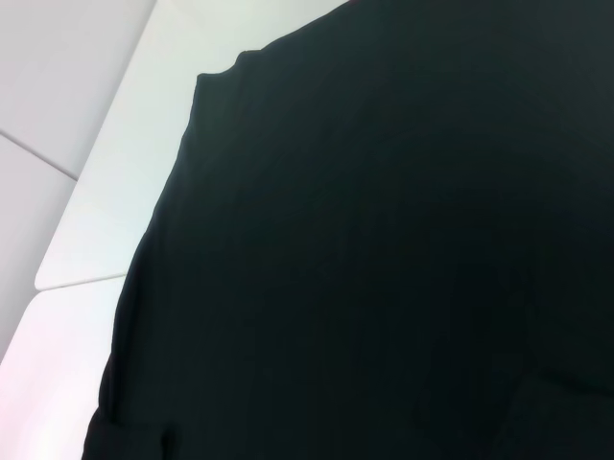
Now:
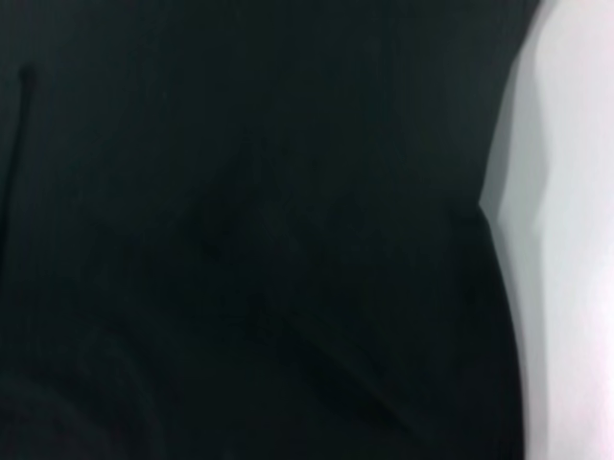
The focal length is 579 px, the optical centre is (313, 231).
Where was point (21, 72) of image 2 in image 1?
[164, 427]
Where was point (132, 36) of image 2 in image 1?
[286, 413]
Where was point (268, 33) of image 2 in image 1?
[440, 442]
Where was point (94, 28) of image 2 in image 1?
[244, 395]
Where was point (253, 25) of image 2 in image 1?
[422, 430]
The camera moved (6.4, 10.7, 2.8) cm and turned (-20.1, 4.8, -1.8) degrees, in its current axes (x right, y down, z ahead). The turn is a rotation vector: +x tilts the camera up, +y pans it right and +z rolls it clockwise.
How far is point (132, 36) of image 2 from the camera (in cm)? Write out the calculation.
In image 1: (286, 413)
Lens distortion: small
Corrected for the turn = (286, 413) rotated by (20.1, -4.8, 1.8) degrees = (237, 203)
Shift in y = 203 - 36 = 167 px
Pixels from centre = 203 - 231 = -28 px
Depth = (focal length * move down - pixels from centre * move ahead) / shift = (579 * 10.7 - (-28) * 2.8) / 167 = (6195.3 - (-78.4)) / 167 = 6273.7 / 167 = 37.6 cm
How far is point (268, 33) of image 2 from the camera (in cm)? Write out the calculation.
In image 1: (440, 442)
Lens distortion: small
Corrected for the turn = (440, 442) rotated by (20.1, -4.8, 1.8) degrees = (380, 232)
Shift in y = 232 - 33 = 199 px
Pixels from centre = 232 - 231 = 1 px
Depth = (focal length * move down - pixels from centre * move ahead) / shift = (579 * 10.7 - 1 * 2.8) / 199 = (6195.3 - 2.8) / 199 = 6192.5 / 199 = 31.1 cm
